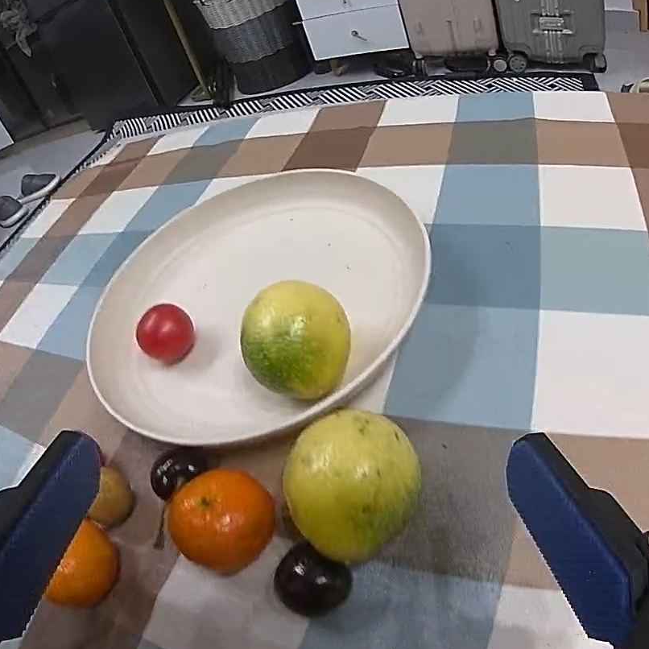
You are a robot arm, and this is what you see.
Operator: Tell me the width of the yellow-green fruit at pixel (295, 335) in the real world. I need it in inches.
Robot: 2.1 in or so.
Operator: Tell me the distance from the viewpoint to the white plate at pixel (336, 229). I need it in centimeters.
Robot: Roughly 34.4 cm from the viewpoint.
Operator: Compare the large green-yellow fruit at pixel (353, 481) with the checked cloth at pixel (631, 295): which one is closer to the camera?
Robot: The large green-yellow fruit is the nearer one.
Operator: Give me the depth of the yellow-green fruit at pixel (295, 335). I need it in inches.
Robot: Approximately 8.8 in.
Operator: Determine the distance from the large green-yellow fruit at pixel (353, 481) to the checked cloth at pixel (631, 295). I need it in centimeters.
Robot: approx 19.0 cm
